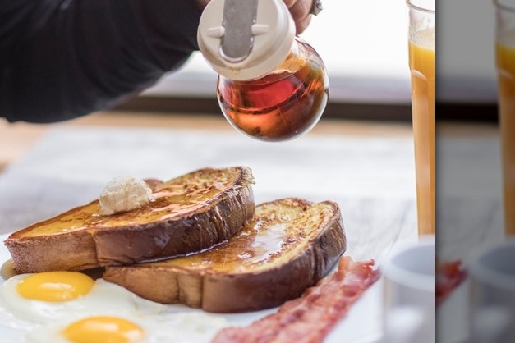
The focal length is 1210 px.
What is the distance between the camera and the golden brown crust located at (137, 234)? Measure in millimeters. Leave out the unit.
678

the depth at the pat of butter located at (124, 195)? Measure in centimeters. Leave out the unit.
70.4

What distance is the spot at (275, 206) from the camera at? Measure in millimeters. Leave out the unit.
721

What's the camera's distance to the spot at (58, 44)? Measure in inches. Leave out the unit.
32.5

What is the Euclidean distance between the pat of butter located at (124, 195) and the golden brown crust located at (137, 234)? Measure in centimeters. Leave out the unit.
3.4

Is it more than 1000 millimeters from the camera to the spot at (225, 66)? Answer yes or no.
no

